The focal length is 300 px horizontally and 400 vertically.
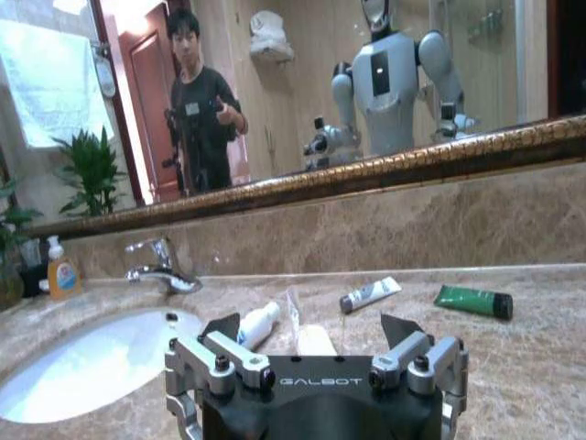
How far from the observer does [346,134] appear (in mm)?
1551

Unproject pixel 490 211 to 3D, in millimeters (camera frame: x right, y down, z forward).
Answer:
(338, -19, 515)

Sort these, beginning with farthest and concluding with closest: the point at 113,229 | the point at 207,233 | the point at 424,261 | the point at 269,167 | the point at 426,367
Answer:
the point at 269,167 → the point at 113,229 → the point at 207,233 → the point at 424,261 → the point at 426,367

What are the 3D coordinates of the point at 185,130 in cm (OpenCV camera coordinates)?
(-63.7, -41.2, 172.4)

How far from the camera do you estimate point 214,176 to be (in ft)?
5.825

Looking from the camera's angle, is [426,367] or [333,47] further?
[333,47]

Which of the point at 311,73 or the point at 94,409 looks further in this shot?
the point at 311,73

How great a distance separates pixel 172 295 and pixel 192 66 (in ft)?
4.238

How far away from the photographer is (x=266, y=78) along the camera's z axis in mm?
2705

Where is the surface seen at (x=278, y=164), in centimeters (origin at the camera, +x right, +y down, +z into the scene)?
(-15.5, -42.3, 275.9)

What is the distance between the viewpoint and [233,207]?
75.8 cm

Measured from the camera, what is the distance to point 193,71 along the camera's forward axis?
1.751 m

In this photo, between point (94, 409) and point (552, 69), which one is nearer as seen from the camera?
point (94, 409)

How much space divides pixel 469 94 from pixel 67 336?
2906 millimetres

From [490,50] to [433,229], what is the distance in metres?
2.598

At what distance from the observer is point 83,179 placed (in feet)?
4.272

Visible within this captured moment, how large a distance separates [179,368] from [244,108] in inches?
91.26

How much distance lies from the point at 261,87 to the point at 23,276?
6.462ft

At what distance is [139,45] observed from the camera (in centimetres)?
241.4

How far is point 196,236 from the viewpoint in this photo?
2.738 feet

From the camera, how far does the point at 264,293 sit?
0.668 meters

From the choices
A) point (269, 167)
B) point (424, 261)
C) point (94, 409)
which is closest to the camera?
point (94, 409)

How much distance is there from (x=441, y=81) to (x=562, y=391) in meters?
1.192
